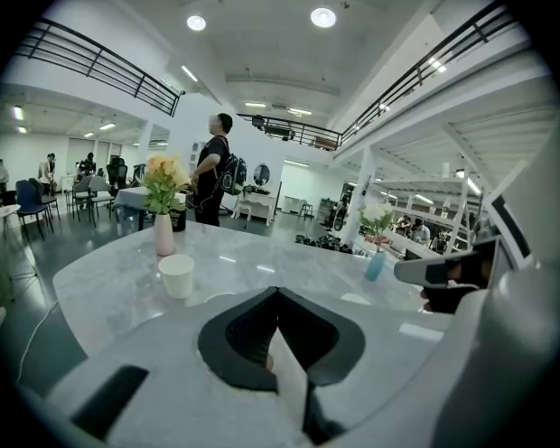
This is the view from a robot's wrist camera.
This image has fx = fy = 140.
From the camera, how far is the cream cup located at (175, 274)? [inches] Roughly 8.1 inches from the viewpoint.
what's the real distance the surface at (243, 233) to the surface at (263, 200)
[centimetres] 266.3 centimetres
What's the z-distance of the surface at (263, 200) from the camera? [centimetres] Roughly 324.9 centimetres.
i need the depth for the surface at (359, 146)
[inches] 110.7 inches or so.
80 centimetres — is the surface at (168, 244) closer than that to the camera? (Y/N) Y.
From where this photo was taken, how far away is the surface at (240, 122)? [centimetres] Close to 309.5 centimetres.
